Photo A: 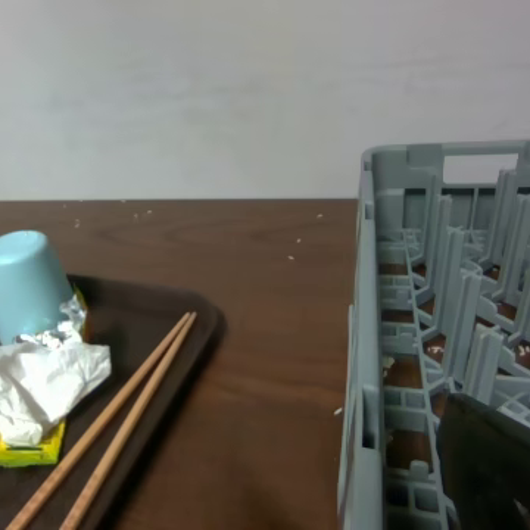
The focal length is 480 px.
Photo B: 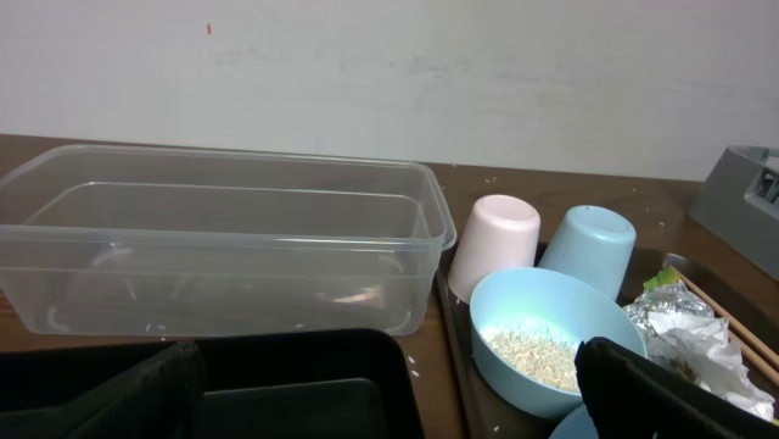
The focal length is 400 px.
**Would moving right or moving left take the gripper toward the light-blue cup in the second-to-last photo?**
Left.

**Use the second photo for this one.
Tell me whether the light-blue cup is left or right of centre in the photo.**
Right.

